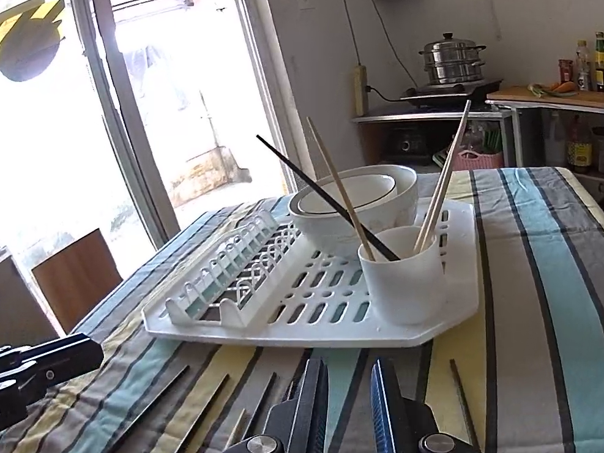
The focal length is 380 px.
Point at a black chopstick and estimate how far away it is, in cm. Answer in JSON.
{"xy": [377, 243], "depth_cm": 33.0}
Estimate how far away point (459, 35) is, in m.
1.469
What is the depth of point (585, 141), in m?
1.226
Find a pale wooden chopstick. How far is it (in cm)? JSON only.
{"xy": [428, 227], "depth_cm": 31.2}
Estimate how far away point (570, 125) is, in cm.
124.2
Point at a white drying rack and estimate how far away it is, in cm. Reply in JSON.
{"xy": [262, 284], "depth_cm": 41.1}
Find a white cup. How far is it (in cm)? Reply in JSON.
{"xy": [408, 293], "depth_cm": 29.7}
